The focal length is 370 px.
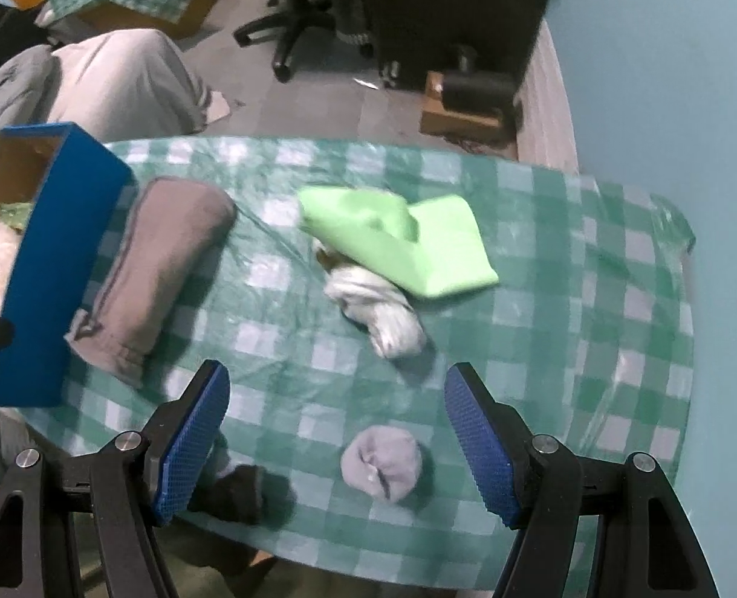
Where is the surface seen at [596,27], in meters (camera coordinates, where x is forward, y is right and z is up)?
(0.426, 0.414, 0.455)

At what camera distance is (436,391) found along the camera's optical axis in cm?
28.4

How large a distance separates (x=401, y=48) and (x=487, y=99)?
0.982 feet

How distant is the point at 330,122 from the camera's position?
1.126m

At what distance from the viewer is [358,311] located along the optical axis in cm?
27.4

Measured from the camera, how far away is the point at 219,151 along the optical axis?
1.120ft

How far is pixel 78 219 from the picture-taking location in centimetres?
29.7

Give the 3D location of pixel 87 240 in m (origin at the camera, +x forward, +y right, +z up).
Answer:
(0.318, -0.305, 0.060)

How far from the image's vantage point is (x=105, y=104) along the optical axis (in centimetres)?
74.8

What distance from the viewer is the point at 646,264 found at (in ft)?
0.918

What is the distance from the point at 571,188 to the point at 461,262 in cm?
13.7

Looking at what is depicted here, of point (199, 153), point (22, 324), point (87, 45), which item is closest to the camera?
point (22, 324)

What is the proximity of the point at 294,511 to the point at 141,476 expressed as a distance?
0.247m

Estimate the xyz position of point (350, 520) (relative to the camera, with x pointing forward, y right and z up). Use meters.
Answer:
(0.269, -0.011, -0.183)

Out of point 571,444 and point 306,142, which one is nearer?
point 571,444

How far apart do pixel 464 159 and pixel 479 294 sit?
0.125m

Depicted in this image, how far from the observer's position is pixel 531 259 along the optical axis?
0.966 ft

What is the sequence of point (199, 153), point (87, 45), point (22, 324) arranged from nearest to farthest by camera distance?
point (22, 324)
point (199, 153)
point (87, 45)

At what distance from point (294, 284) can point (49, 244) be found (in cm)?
25.6

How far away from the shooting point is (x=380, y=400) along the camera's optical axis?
11.29 inches

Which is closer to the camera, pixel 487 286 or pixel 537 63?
pixel 487 286

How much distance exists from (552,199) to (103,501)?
35.6 centimetres

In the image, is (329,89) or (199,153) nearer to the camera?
(199,153)
